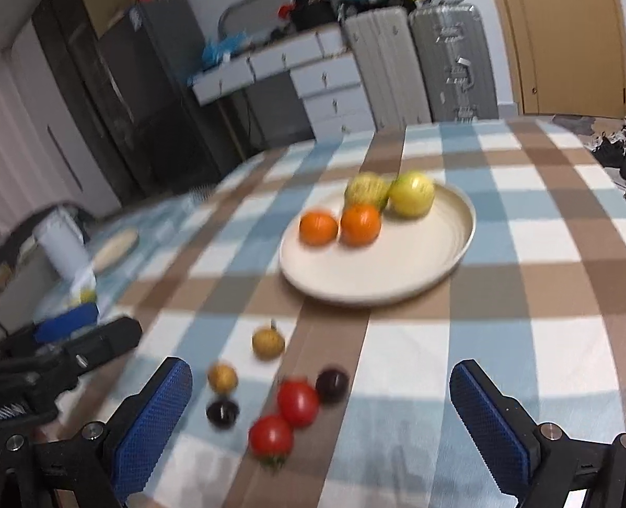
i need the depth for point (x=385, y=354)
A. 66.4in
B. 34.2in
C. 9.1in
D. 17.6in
C
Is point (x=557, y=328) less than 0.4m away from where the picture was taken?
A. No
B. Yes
B
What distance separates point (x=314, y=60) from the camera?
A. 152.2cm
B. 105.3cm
A
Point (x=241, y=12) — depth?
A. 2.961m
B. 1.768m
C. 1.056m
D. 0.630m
B
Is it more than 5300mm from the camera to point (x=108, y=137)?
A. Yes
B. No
B
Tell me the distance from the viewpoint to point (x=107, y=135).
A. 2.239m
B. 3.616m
A
